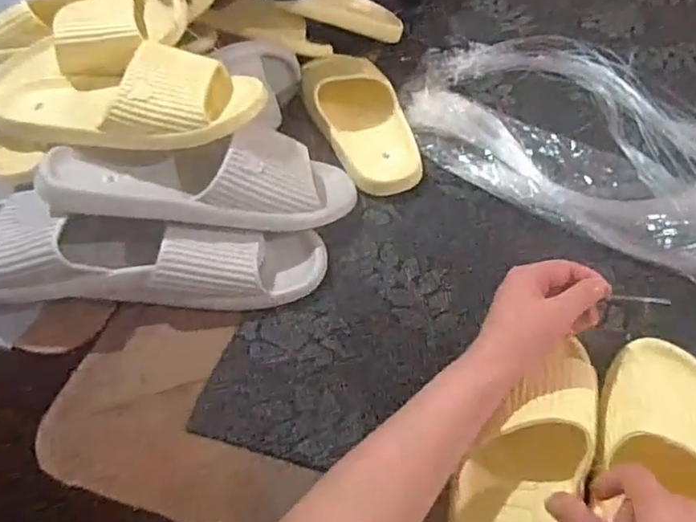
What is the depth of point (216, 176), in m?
0.55
